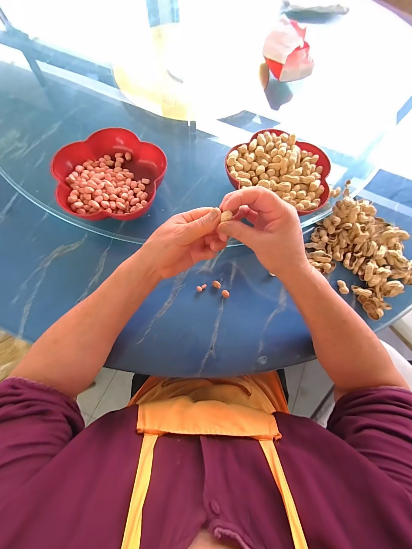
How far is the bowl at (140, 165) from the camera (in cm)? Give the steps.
Edge pixels: (50, 172), (165, 172)
Actual span ≈ 19.2 cm
Apparent span = 165 - 50 = 115 px
Focal length ≈ 210 px
Distance = focal length × actual span / apparent span = 210 × 19.2 / 115 = 35.1 cm
